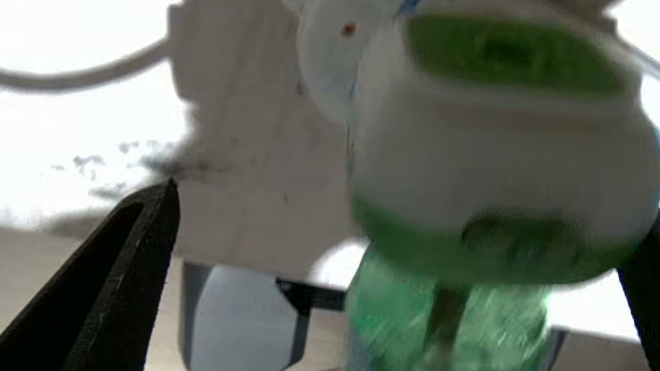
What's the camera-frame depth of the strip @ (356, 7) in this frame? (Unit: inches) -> 6.5 inches
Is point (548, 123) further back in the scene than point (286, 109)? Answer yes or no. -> no
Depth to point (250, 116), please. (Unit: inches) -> 8.3 inches
